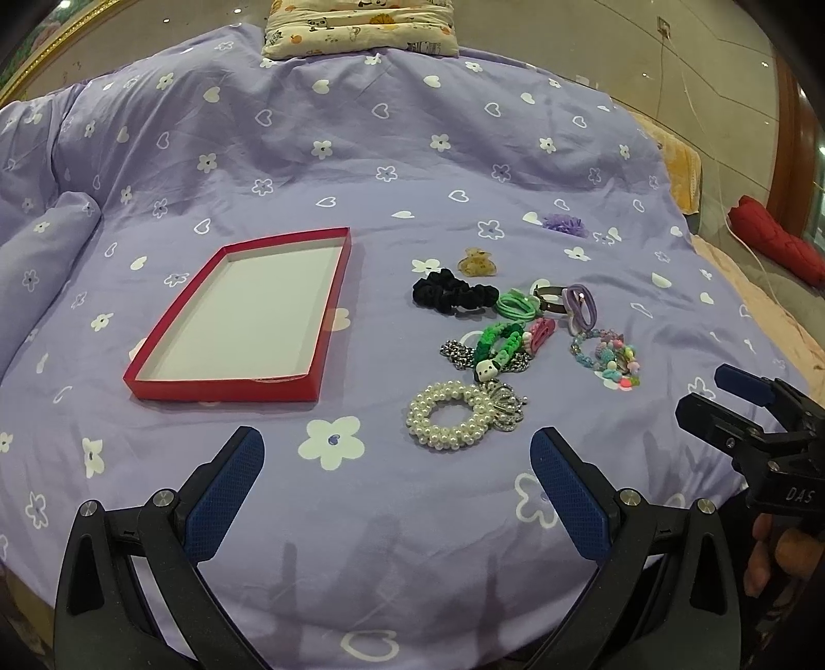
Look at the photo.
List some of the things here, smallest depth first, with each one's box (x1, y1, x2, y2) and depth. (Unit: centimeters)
pearl hair tie: [406, 379, 527, 450], 22.1 cm
colorful beaded bracelet: [473, 323, 524, 382], 23.8 cm
colorful beaded bracelet: [570, 329, 640, 387], 24.7 cm
pink hair tie: [524, 317, 556, 356], 28.1 cm
green hair tie: [473, 323, 523, 366], 28.1 cm
purple hair tie: [562, 284, 597, 331], 29.0 cm
black scrunchie: [412, 268, 499, 314], 32.3 cm
green hair tie: [495, 289, 541, 323], 33.4 cm
yellow hair claw clip: [457, 247, 497, 277], 36.7 cm
purple scrunchie: [542, 214, 589, 238], 45.7 cm

